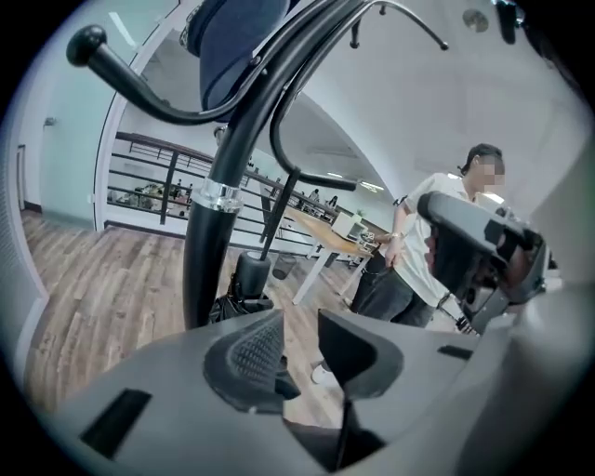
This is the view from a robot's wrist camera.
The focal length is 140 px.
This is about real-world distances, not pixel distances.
the spot at column 367, row 150 to the spot at column 357, row 236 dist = 5.8 feet
distance the spot at column 293, row 364 to the spot at column 223, row 153 = 3.9 feet
true distance the spot at column 327, row 304 to the spot at column 385, row 130 = 11.1 feet
depth of the spot at column 367, row 150 = 7.3 feet
